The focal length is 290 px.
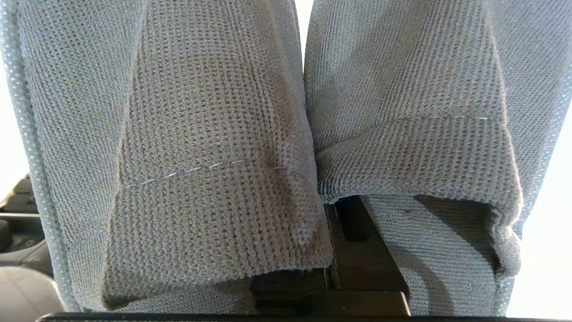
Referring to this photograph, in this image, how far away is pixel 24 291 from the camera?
0.244 metres

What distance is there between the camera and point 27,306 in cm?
25.2

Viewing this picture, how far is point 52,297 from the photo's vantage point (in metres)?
0.245

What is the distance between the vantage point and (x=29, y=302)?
250mm
